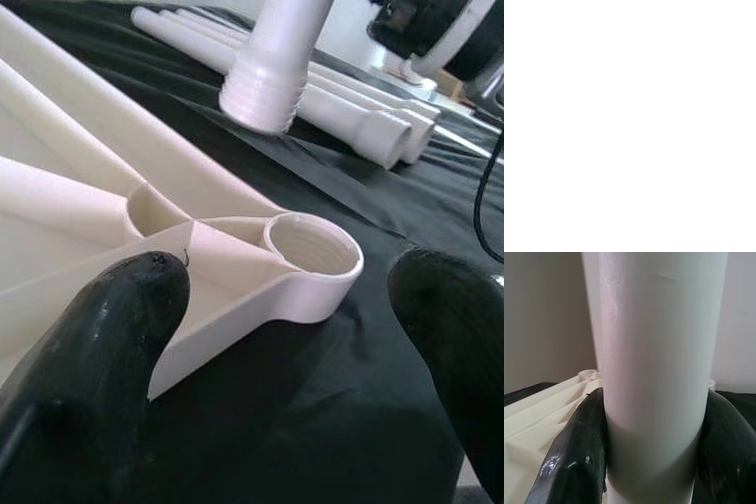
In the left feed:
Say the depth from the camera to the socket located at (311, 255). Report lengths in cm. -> Estimated at 26.7 cm.
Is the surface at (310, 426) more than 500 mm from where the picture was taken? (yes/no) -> No.
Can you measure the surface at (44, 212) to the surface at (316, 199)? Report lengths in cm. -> I get 22.4 cm.
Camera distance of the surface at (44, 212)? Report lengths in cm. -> I'd say 23.3 cm.
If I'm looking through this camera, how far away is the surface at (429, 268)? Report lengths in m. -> I'd say 0.085 m.
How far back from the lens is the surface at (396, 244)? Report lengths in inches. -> The depth is 14.1 in.
